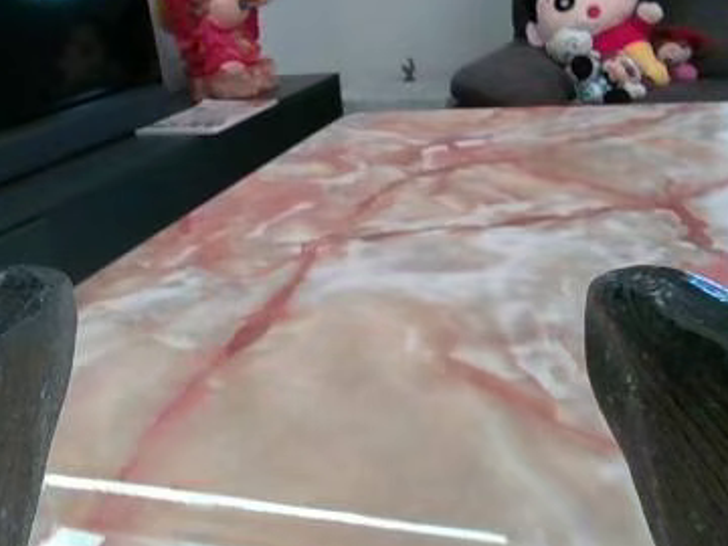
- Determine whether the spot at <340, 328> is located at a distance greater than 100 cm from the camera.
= nope
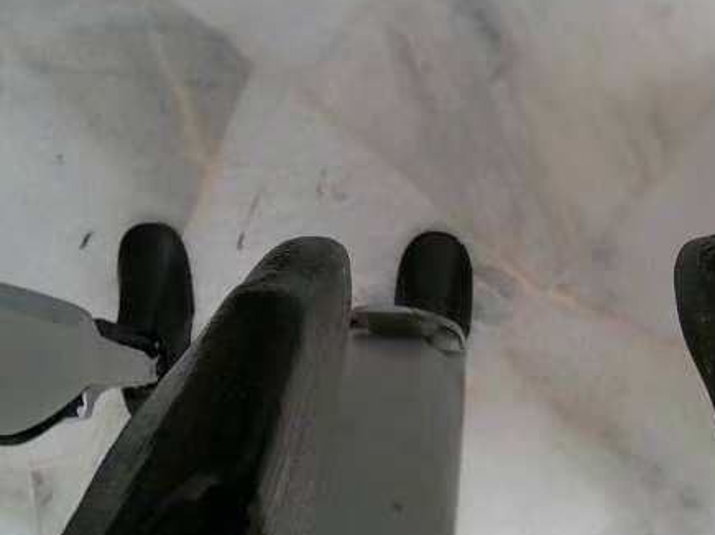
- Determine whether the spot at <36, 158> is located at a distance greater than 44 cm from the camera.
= yep
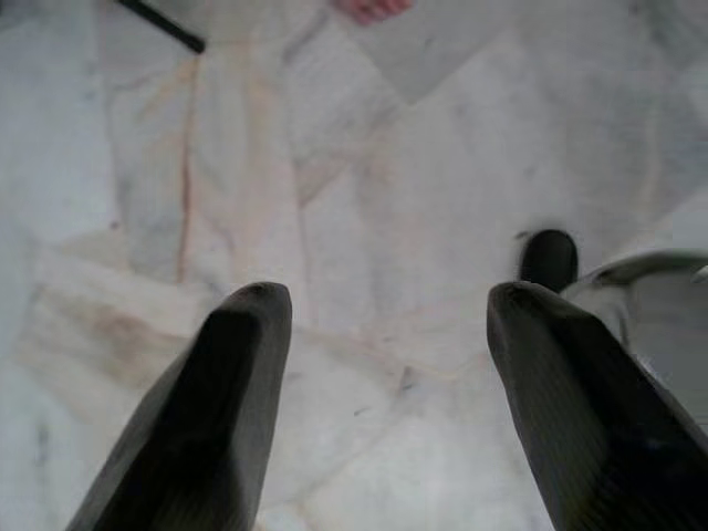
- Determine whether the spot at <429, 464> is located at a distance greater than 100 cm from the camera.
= nope
